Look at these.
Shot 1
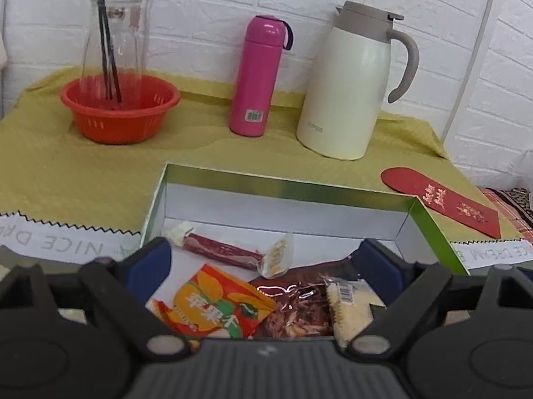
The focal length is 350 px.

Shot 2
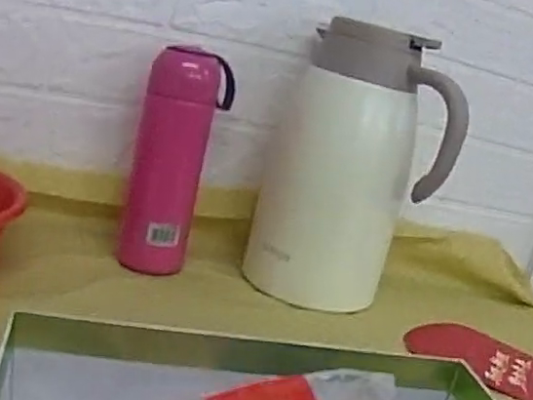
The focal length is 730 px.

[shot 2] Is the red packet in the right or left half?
right
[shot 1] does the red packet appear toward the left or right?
right
